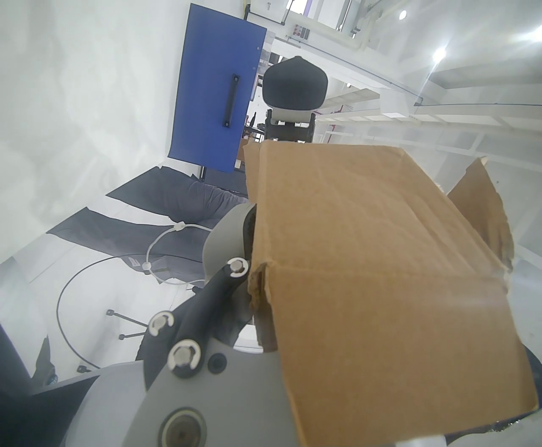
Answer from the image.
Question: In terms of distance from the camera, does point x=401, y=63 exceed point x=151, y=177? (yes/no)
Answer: yes

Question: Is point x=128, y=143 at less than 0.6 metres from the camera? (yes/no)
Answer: yes

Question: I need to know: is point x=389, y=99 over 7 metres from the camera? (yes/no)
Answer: no

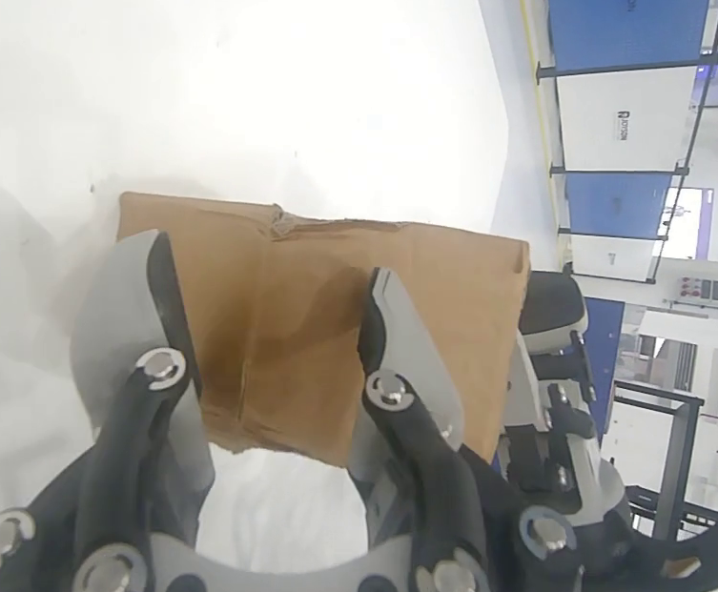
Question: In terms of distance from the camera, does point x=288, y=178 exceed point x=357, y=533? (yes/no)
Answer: no

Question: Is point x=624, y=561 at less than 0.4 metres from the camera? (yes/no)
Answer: yes

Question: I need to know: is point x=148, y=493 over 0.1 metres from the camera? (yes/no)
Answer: no

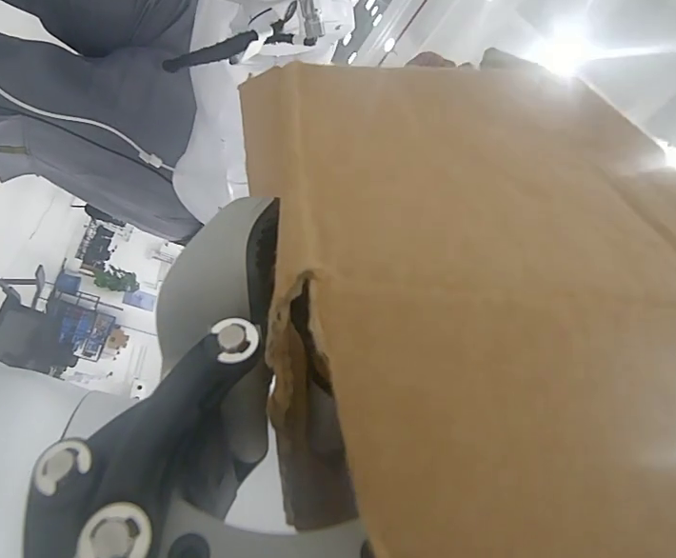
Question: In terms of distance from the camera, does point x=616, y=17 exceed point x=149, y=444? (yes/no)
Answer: yes

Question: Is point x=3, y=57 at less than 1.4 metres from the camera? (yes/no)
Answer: yes

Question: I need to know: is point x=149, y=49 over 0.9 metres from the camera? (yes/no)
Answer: no

